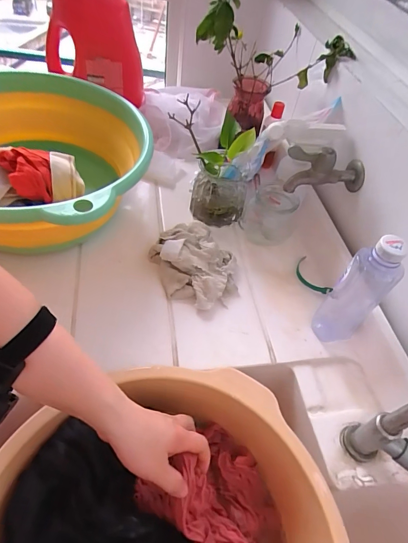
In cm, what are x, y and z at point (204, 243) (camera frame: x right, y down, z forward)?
(0.1, -4.5, 57.7)

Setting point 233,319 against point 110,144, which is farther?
point 110,144

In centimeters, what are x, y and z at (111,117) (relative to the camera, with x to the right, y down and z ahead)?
(-16.1, -27.1, 61.8)

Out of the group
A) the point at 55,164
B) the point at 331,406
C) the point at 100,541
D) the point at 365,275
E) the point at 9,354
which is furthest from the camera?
the point at 55,164

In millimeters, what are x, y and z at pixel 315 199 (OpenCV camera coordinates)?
(203, -132, 651)

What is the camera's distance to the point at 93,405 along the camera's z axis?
331 millimetres

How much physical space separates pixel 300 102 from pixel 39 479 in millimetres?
743

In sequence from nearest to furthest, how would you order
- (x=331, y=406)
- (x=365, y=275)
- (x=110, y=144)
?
(x=365, y=275) < (x=331, y=406) < (x=110, y=144)

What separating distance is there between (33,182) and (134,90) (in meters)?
0.358

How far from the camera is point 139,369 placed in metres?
0.448

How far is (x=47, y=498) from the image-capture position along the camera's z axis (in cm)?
36.9

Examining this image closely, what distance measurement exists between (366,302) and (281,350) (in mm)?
132

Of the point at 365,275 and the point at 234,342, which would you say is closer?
the point at 365,275

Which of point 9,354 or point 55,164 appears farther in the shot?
point 55,164

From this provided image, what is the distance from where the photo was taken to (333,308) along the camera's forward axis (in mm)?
493

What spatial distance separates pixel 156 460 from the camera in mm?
349

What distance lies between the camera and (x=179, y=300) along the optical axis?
1.748 feet

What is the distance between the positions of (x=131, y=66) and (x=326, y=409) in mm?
708

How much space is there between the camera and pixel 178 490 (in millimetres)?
364

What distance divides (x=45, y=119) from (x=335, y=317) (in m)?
0.601

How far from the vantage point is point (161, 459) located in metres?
0.352

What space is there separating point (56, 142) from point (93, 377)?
0.510 meters

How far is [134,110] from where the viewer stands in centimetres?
58.3
